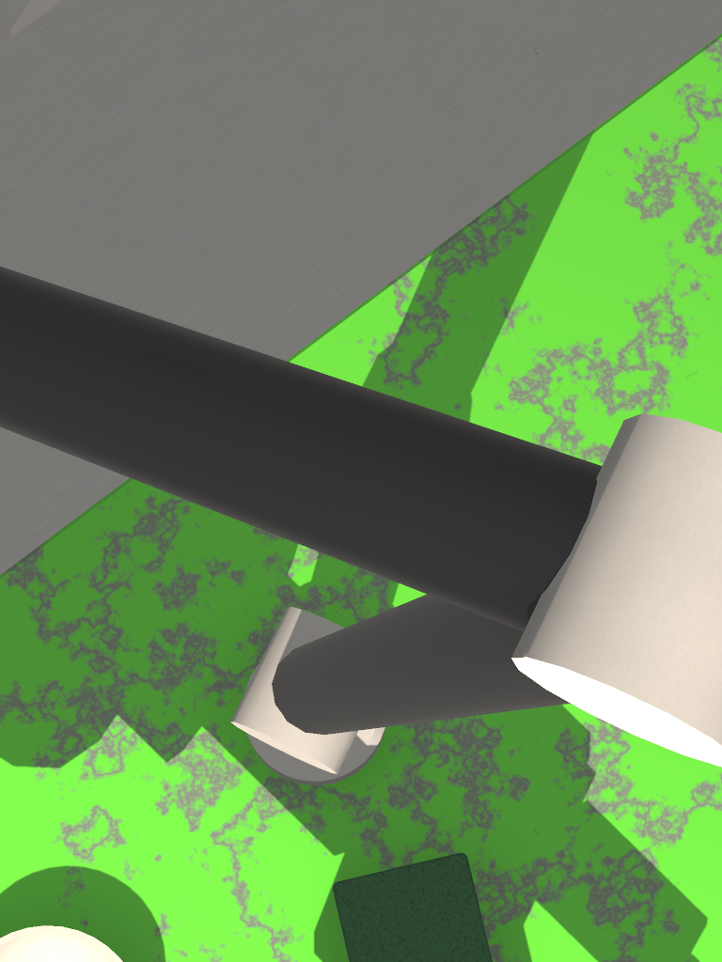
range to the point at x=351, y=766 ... 115.3cm
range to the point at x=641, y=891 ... 117.5cm
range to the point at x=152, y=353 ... 58.9cm
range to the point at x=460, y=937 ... 113.5cm
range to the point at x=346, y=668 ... 84.8cm
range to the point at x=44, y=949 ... 115.7cm
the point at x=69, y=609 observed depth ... 120.1cm
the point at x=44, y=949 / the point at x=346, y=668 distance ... 37.5cm
